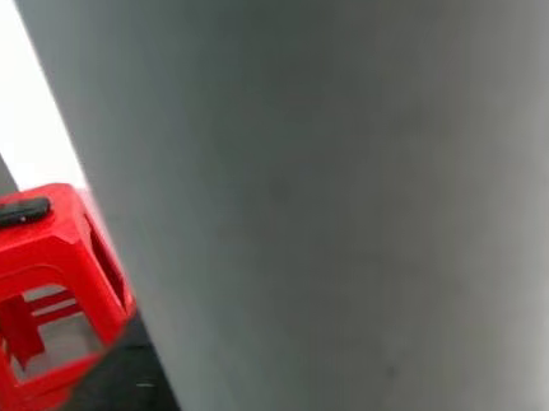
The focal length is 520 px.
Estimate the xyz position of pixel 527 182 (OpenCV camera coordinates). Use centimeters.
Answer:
(2.0, -0.2, 4.1)

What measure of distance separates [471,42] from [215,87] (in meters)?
0.019

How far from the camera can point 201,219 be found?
1.80 inches

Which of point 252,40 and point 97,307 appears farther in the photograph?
point 97,307

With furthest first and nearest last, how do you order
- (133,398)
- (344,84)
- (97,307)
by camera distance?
(97,307), (133,398), (344,84)

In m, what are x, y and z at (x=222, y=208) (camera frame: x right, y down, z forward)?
(-0.004, 0.000, 0.044)

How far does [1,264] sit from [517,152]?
102.6 cm

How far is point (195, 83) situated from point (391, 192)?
0.68 inches

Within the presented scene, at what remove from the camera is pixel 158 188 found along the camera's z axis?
0.153ft

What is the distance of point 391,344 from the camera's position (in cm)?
4.7

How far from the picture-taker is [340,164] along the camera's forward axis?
4.0 cm

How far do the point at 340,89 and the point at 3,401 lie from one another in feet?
4.033

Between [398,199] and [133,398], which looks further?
[133,398]

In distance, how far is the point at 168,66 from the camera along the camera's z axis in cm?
4.0

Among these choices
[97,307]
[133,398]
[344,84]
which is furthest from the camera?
[97,307]

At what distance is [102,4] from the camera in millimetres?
41

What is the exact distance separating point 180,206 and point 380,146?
0.060 feet

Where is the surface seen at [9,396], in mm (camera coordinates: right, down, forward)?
(-525, 381, 1062)

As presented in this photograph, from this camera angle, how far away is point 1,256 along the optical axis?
92.8 centimetres

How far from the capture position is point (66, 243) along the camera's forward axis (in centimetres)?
94.2

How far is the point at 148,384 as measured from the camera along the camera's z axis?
6.6 centimetres

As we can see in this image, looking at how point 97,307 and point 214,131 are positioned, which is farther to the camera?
point 97,307
